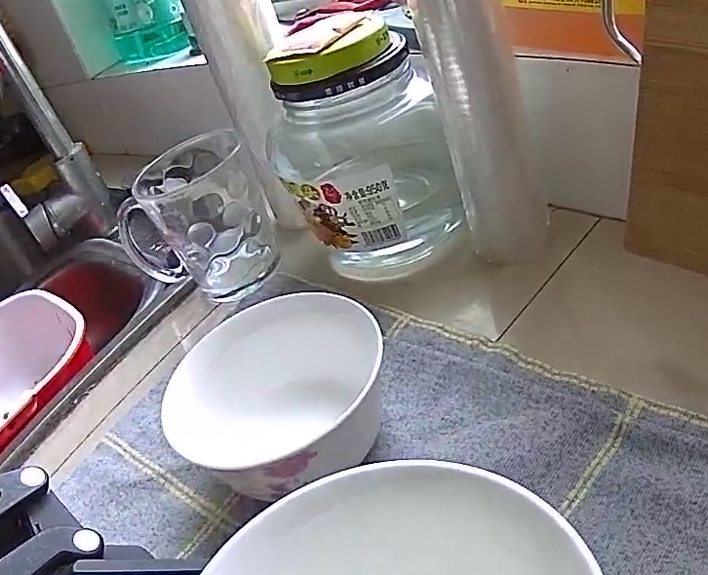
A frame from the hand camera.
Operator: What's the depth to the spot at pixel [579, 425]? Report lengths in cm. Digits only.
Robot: 30.6
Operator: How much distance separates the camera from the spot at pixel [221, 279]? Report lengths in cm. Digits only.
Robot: 48.1
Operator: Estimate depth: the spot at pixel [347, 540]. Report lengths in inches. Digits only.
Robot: 6.1
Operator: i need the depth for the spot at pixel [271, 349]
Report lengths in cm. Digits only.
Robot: 37.4
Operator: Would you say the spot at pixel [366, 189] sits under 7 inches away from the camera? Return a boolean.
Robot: false
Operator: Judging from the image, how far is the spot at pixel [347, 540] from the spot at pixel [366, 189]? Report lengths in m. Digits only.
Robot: 0.280
